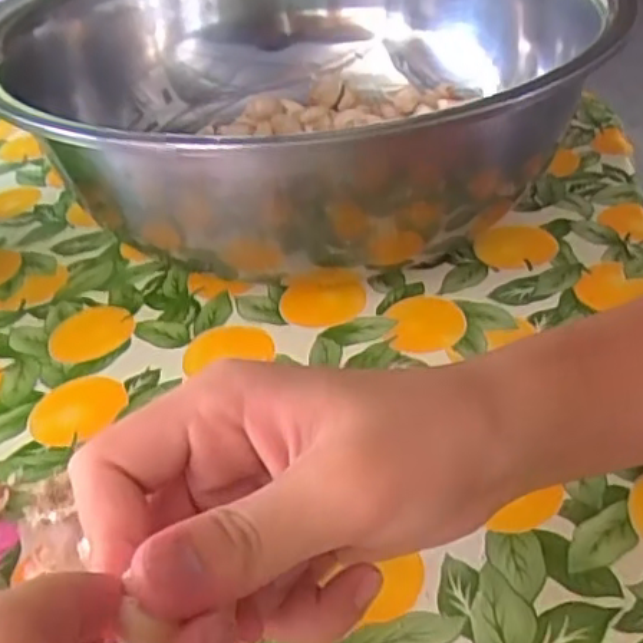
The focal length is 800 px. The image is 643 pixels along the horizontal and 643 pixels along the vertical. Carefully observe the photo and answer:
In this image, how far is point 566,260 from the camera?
46.1 centimetres

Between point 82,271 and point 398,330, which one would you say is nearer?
point 398,330

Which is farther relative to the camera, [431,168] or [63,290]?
[63,290]

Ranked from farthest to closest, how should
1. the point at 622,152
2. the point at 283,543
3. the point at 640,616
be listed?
the point at 622,152
the point at 640,616
the point at 283,543

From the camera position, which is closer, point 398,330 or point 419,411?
point 419,411

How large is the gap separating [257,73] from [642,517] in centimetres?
42.6

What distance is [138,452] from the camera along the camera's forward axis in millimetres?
233

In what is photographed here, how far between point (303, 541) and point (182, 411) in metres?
0.053

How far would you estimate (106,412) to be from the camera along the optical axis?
1.305 ft

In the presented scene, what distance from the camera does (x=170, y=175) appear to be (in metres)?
0.382

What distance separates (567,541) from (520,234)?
0.709 feet

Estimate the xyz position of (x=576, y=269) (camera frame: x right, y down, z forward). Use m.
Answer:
(0.146, -0.030, 0.455)

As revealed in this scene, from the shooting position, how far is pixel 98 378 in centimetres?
41.9

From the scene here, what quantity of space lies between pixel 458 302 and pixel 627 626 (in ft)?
0.660

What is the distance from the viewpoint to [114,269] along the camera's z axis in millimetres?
497

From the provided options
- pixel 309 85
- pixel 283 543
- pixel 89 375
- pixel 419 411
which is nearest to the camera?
pixel 283 543

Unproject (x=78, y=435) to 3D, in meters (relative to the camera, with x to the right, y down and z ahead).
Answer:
(-0.117, 0.055, 0.387)

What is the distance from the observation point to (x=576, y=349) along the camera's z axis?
0.280 meters

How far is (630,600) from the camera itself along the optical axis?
0.289 m

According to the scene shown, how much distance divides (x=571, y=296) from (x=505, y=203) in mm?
63

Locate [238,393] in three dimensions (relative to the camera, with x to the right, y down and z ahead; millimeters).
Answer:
(-25, 22, 240)

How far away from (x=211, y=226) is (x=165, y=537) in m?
0.235

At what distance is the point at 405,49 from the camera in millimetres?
571
